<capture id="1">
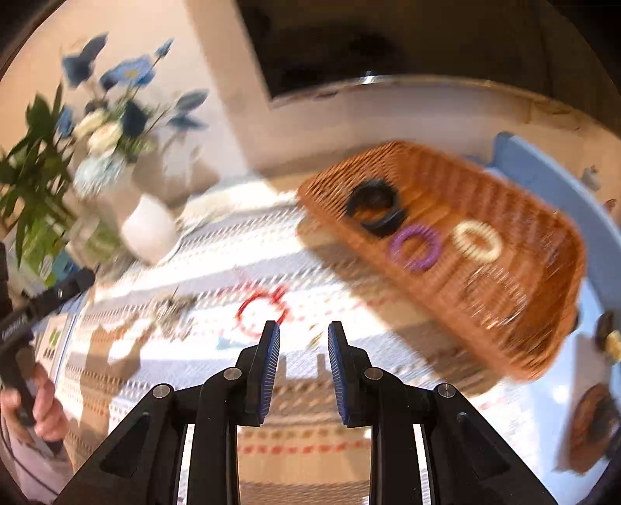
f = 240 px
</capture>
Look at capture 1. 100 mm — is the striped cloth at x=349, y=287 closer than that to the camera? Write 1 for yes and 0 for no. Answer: 0
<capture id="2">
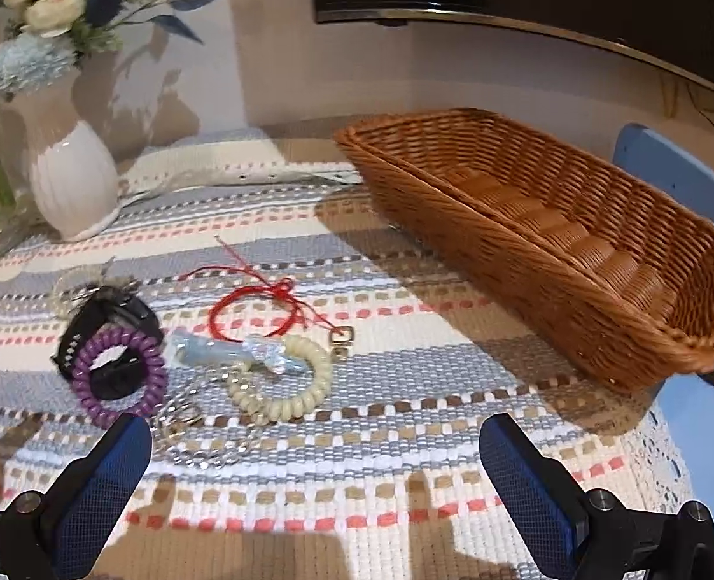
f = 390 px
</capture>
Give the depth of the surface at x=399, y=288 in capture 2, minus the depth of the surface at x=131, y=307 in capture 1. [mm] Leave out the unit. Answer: -60
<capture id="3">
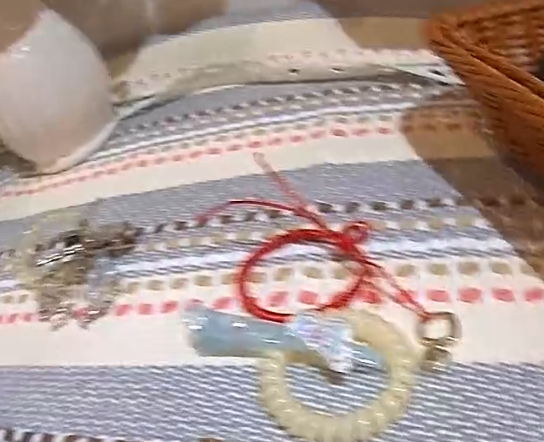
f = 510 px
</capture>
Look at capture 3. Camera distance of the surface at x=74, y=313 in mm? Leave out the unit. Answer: 241
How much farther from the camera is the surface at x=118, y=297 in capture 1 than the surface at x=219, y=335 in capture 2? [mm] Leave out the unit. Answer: 117
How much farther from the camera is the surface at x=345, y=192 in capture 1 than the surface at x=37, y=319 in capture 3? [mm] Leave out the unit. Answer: 38
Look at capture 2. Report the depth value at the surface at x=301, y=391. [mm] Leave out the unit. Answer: 194
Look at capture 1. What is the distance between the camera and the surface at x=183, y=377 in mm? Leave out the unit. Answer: 214
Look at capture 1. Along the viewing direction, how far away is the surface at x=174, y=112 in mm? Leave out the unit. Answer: 250
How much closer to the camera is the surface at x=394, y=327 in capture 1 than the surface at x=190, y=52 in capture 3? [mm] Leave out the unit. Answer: 201
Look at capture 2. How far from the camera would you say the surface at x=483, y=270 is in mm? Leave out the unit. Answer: 224
